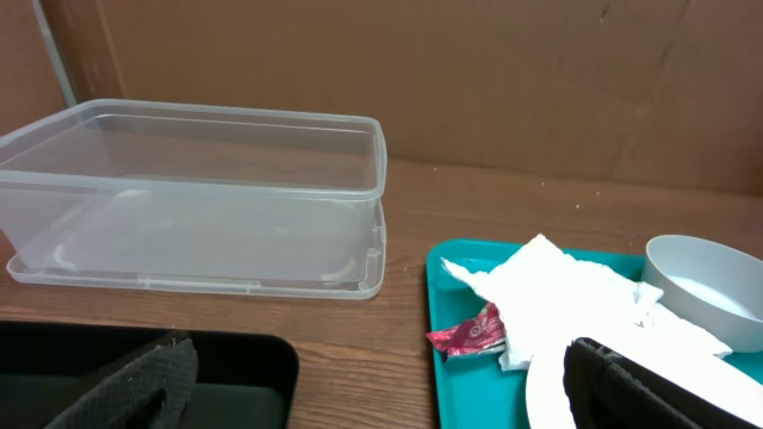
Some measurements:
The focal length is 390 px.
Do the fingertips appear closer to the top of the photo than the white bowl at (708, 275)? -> No
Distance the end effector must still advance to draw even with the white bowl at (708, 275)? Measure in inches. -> Roughly 9.6 in
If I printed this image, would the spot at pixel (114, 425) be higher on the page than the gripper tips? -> No
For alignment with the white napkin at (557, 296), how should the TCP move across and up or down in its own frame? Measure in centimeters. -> Right: 15.0 cm / down: 13.7 cm
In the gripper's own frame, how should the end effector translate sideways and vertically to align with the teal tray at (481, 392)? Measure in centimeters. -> Right: 6.8 cm / down: 15.7 cm
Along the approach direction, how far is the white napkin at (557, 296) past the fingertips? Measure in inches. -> Roughly 7.8 in
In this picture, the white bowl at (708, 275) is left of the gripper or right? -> Right
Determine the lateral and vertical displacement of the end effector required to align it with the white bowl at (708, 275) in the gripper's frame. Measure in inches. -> Right: 12.7 in / down: 5.8 in
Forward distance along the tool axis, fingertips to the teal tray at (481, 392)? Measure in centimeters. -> Roughly 11.7 cm
